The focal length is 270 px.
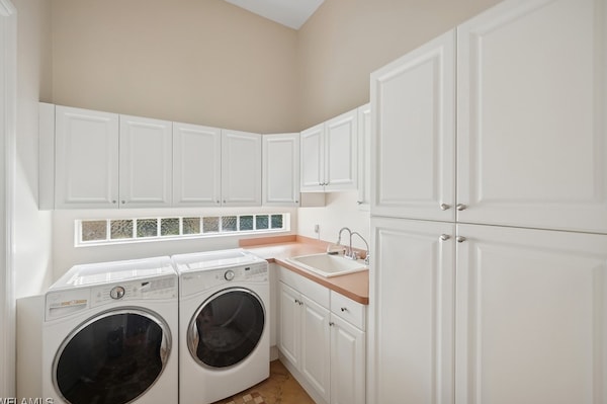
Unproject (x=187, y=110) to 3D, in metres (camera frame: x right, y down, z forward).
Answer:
(-1.10, -0.87, 2.55)

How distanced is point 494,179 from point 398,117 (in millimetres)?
500

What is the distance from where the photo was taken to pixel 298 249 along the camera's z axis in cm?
276

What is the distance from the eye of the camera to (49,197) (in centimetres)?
180

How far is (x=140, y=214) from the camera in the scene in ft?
7.79

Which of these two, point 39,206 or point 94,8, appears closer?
point 39,206

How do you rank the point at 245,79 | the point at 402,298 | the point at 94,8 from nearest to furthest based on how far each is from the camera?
the point at 402,298
the point at 94,8
the point at 245,79

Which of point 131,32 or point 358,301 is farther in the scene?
point 131,32

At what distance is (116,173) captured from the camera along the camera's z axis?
6.56ft

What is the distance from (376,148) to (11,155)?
1.90m

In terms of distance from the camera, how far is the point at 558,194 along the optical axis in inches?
29.8

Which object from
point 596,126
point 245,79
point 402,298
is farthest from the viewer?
point 245,79

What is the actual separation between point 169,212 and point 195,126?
838mm

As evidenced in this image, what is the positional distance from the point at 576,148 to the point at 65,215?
2940 mm

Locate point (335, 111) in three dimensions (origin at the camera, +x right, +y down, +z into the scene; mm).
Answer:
(312, -876, 2586)

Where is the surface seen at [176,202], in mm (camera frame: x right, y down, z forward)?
(-1049, -2, 2236)

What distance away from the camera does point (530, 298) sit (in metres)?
0.82

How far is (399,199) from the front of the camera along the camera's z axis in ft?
4.03

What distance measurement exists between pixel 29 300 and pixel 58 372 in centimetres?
44

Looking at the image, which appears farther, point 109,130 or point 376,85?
point 109,130

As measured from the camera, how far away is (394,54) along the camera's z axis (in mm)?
2019

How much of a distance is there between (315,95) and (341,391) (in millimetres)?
2618

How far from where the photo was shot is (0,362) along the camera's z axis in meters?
1.41
